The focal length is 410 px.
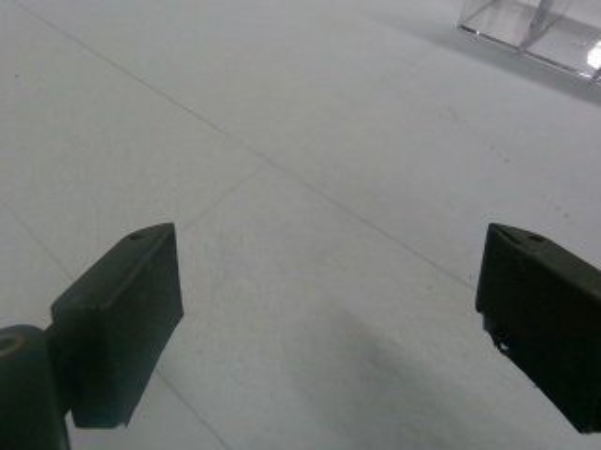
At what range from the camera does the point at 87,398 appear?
0.216 ft

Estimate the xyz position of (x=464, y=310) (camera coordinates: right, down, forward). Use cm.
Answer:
(5.8, 3.0, 14.6)

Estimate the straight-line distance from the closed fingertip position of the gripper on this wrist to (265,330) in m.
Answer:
0.04

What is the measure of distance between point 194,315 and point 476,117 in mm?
167

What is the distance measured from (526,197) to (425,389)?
0.10 m

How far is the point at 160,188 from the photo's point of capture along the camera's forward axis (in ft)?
0.59

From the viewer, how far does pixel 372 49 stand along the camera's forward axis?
246mm

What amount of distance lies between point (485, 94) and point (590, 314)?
182mm

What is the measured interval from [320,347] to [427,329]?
0.04 m

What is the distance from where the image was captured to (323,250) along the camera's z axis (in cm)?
16.0

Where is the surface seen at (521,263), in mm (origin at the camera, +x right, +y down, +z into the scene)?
(44, 8, 82)

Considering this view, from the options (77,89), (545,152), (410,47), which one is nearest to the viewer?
(545,152)

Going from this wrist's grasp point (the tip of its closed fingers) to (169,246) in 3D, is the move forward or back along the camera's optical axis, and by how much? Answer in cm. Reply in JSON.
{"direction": "back", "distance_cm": 2.3}

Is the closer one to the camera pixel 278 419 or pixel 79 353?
pixel 79 353

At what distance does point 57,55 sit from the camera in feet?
0.80

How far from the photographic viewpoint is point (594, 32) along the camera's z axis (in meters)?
0.25

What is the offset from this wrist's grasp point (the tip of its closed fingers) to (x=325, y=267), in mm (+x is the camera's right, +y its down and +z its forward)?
(3, 10, 43)

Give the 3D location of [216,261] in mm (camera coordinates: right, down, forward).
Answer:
(-32, 14, 157)

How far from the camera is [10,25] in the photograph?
266 millimetres

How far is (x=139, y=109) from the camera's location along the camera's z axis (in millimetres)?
212

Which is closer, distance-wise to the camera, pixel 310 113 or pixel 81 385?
pixel 81 385

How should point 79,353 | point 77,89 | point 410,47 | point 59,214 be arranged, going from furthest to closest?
point 410,47 > point 77,89 > point 59,214 > point 79,353

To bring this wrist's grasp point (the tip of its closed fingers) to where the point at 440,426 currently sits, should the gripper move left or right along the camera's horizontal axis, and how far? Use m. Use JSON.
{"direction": "right", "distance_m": 0.036}

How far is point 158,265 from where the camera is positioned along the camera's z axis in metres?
0.08

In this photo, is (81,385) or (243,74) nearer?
(81,385)

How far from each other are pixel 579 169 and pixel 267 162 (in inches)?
5.58

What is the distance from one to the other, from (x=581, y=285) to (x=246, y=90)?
190 mm
